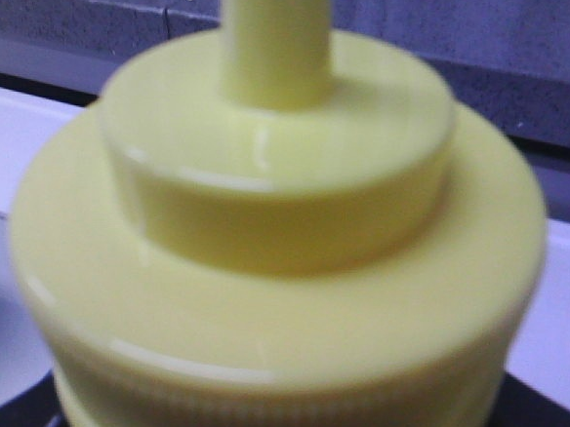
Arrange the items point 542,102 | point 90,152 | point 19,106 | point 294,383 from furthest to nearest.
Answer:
point 19,106
point 542,102
point 90,152
point 294,383

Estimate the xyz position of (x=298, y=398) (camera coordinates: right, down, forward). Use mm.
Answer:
(1, 19, 49)

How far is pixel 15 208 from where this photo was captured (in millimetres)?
65

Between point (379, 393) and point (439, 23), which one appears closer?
point (379, 393)

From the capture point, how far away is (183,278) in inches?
2.25

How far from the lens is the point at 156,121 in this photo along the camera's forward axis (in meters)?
0.06

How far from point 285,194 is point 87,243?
2.6 cm

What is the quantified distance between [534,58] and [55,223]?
0.952ft

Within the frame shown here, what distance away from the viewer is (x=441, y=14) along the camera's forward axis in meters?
0.33

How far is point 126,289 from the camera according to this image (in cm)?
5.5

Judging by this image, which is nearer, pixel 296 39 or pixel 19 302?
pixel 296 39

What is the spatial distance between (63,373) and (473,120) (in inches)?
2.89

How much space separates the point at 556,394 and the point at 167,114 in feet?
0.77

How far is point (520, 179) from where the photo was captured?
0.241 feet

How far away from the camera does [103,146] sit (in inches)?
2.70

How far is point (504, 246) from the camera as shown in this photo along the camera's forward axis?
64 mm

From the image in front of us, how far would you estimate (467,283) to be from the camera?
0.193 feet

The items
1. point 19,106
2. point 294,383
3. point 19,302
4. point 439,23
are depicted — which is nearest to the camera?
point 294,383

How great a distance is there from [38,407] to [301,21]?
63 mm

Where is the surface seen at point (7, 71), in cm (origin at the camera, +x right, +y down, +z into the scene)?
(-24.5, -12.5, 42.2)

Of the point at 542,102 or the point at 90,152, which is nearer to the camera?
the point at 90,152

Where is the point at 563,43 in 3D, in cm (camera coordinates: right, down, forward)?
(17.0, -10.4, 29.8)
